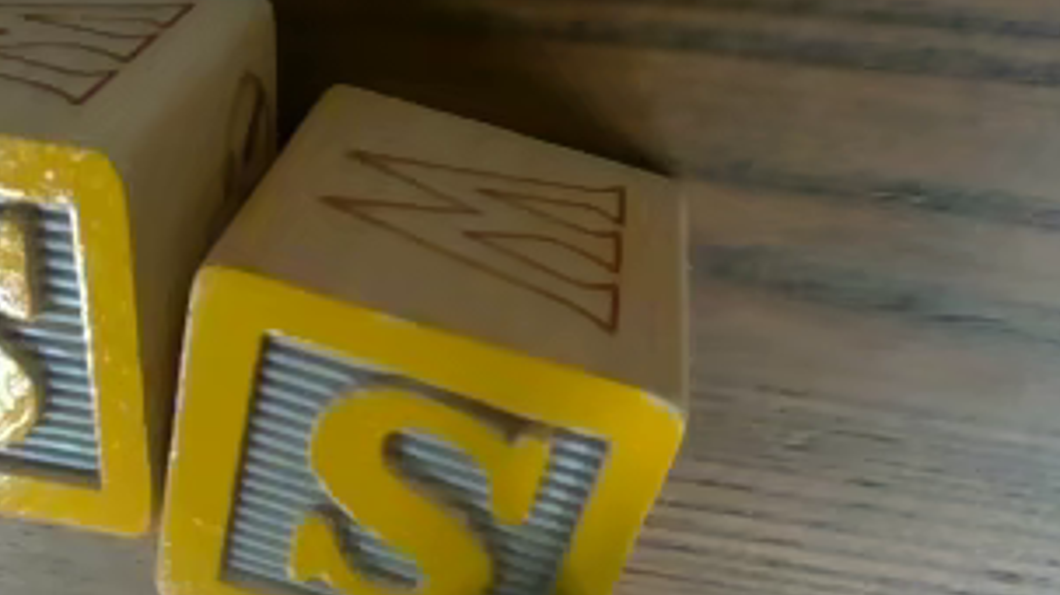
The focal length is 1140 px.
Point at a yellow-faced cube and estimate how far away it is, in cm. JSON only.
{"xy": [435, 344], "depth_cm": 6.9}
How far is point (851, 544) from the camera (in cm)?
10.7
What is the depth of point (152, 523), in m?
0.081
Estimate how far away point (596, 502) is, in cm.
7.2
